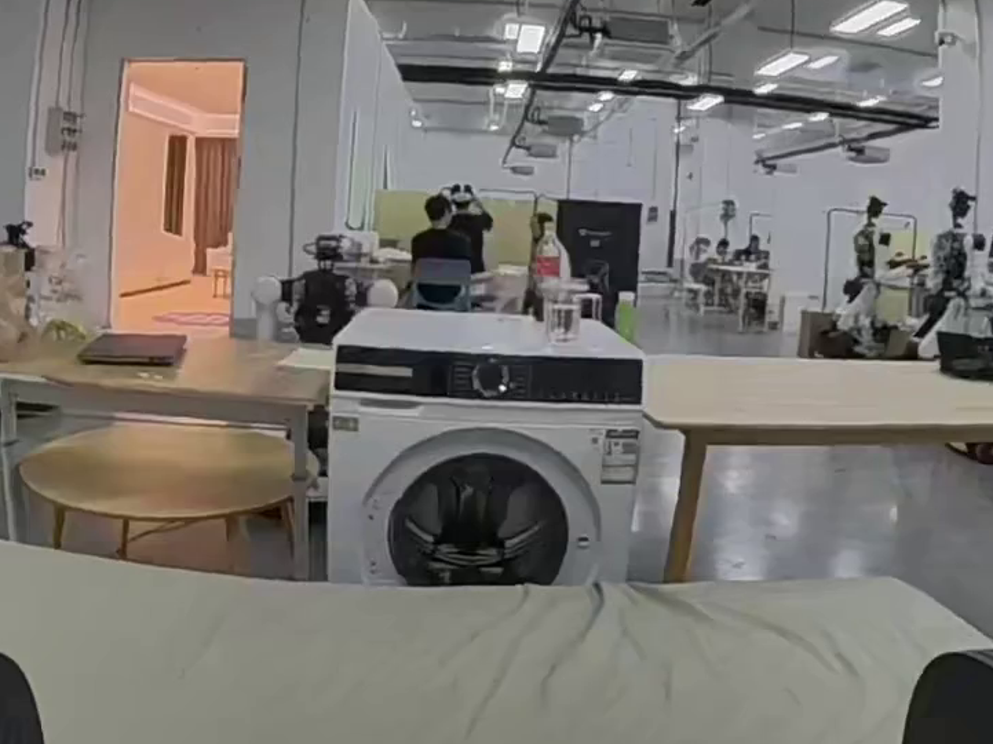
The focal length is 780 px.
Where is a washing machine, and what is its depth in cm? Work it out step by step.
Location: (485, 442)
Opposite edges: (329, 444), (640, 457)
Span in the image = √((640 - 329)² + (457 - 444)²) = 311 px
Actual span ≈ 57.7 cm
Distance = focal length × actual span / span in the image = 780 × 57.7 / 311 = 144.7 cm
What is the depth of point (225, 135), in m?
6.68
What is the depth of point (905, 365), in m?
2.02
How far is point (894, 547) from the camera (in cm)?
249.8
